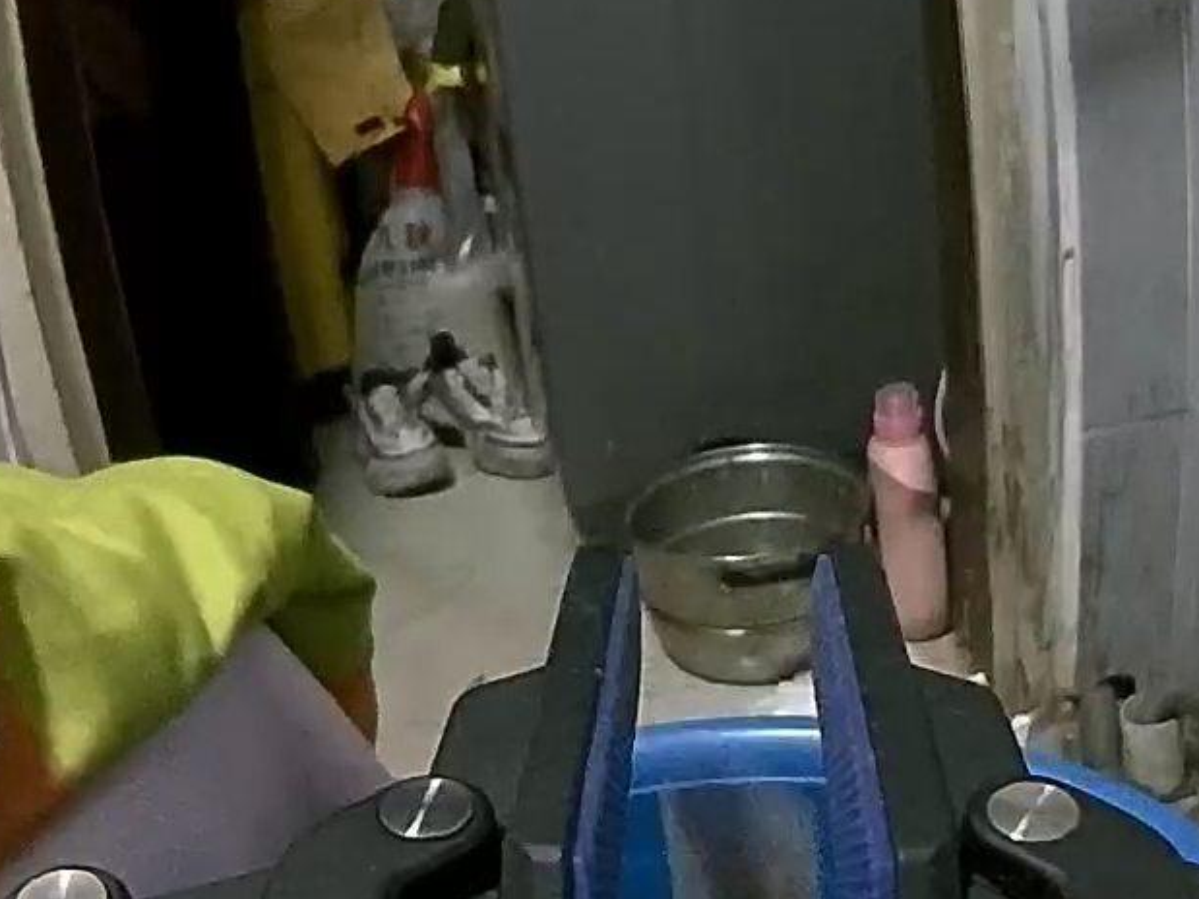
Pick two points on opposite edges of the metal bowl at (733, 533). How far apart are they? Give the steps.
Actual size: about 22.0 cm
Edges: (681, 664), (778, 445)
Size in pixels = sqrt((778 - 681)^2 + (664 - 445)^2) = 240 px
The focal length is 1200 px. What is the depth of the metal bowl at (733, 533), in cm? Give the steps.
Depth = focal length * actual size / size in pixels = 1200 * 22.0 / 240 = 110.0 cm
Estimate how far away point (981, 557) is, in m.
0.925
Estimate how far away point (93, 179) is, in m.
0.835
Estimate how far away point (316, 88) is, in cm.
158.9
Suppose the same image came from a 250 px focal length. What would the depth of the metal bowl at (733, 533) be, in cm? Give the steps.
Depth = focal length * actual size / size in pixels = 250 * 22.0 / 240 = 22.9 cm
